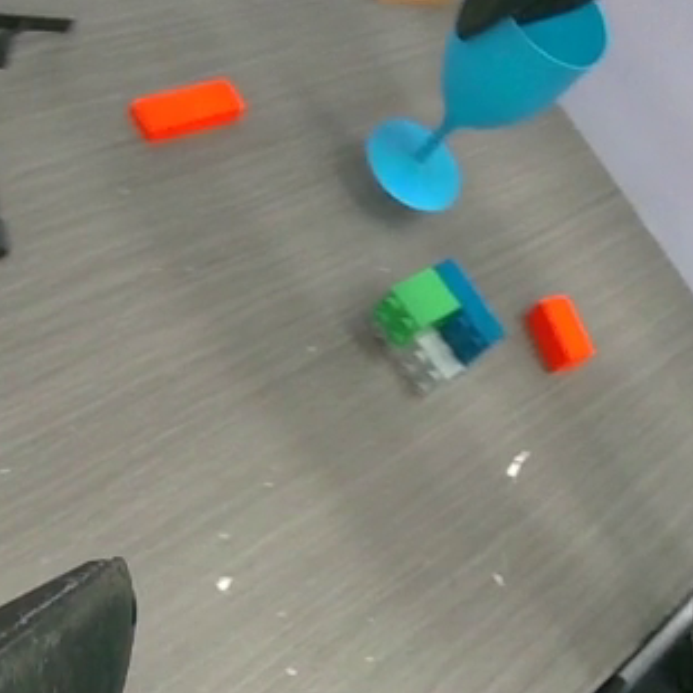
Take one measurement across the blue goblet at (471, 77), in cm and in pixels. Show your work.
Actual span ≈ 5.6 cm
Edges: (447, 52), (514, 121)
Span in the image = √((514 − 447)² + (121 − 52)²) = 96 px
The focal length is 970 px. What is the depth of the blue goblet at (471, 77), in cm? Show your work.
Distance = focal length × actual span ÷ span in the image = 970 × 5.6 ÷ 96 = 56.6 cm
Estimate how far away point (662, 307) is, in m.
0.826
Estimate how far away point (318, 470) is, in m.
0.603
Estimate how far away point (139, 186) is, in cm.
61.8
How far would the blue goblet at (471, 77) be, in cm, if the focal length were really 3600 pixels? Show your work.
Distance = focal length × actual span ÷ span in the image = 3600 × 5.6 ÷ 96 = 210.0 cm
